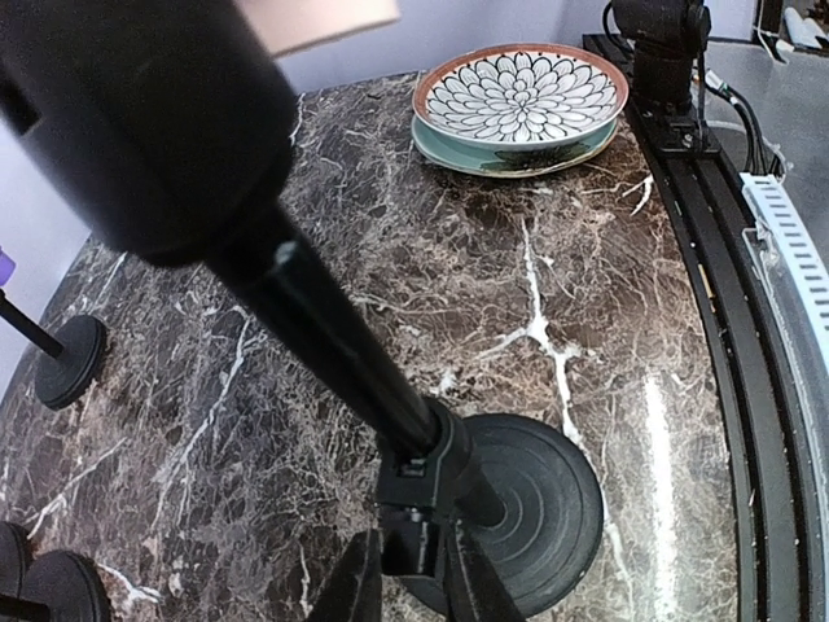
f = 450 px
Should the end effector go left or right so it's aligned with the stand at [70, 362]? Left
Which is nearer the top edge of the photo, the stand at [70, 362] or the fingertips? The stand at [70, 362]
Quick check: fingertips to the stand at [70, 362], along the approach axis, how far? Roughly 0.238 m
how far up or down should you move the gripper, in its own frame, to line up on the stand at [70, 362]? Down by 0.101 m
